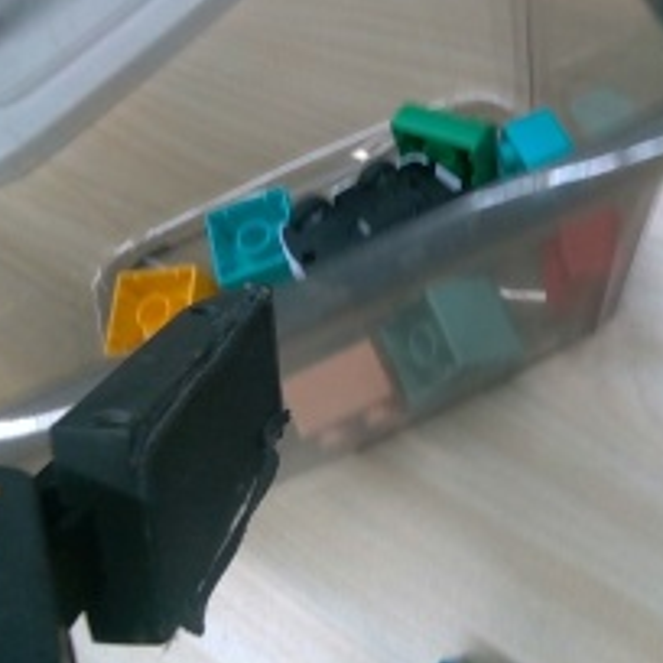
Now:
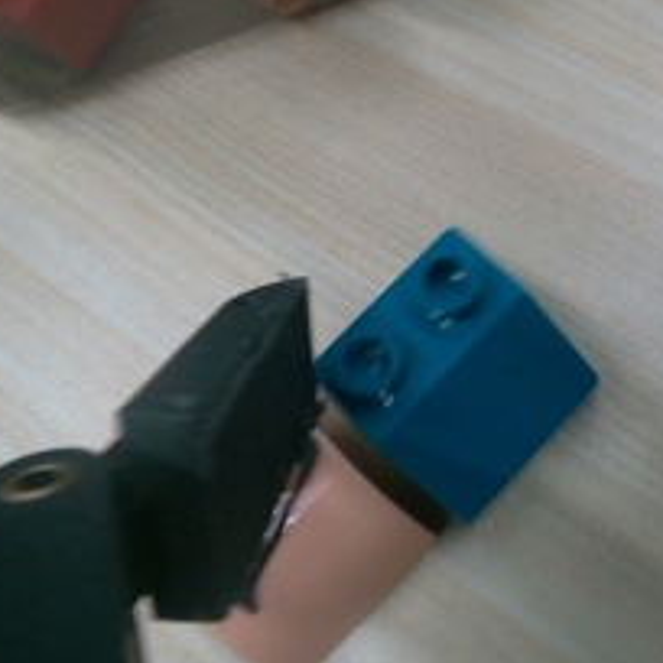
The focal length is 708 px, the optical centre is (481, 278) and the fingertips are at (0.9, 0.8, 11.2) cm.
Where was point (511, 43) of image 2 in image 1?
[489, 463]
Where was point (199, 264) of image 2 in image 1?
[298, 634]
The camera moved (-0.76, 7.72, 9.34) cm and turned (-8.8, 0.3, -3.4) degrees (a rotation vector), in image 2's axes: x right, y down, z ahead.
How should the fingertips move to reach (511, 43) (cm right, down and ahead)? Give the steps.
Same point in image 1: (489, 463)
Lens distortion: small
Without the rotation = (489, 463) rotated by (8.8, -0.3, 3.4) degrees = (478, 351)
Parallax in y = 351 − 43 = 308 px
Pixels from centre = 351 − 278 = 73 px
Depth = (focal length × move down − pixels from centre × move ahead) / parallax = (708 × 7.72 − 73 × 9.34) / 308 = (5465.76 − 681.82) / 308 = 4783.94 / 308 = 15.5 cm
Right of the camera = (x − centre x) × depth / focal length = (511 − 481) × 15.5 / 708 = 0.7 cm
Down from the camera = (y − centre y) × depth / focal length = (43 − 278) × 15.5 / 708 = -5.1 cm
Offset = (right, down, depth) − fingertips = (0.7, -5.1, 15.5) − (0.9, 0.8, 11.2) = (-0.2, -5.9, 4.3) cm
Between the fingers? no
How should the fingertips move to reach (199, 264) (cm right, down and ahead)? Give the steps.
Same point in image 1: (298, 634)
Lens distortion: small
Without the rotation = (298, 634) rotated by (8.8, -0.3, 3.4) degrees = (289, 496)
Parallax in y = 496 − 264 = 232 px
Pixels from centre = 496 − 278 = 218 px
Depth = (focal length × move down − pixels from centre × move ahead) / parallax = (708 × 7.72 − 218 × 9.34) / 232 = (5465.76 − 2036.12) / 232 = 3429.64 / 232 = 14.8 cm
Right of the camera = (x − centre x) × depth / focal length = (199 − 481) × 14.8 / 708 = -5.9 cm
Down from the camera = (y − centre y) × depth / focal length = (264 − 278) × 14.8 / 708 = -0.3 cm
Offset = (right, down, depth) − fingertips = (-5.9, -0.3, 14.8) − (0.9, 0.8, 11.2) = (-6.8, -1.1, 3.6) cm
Between the fingers? no
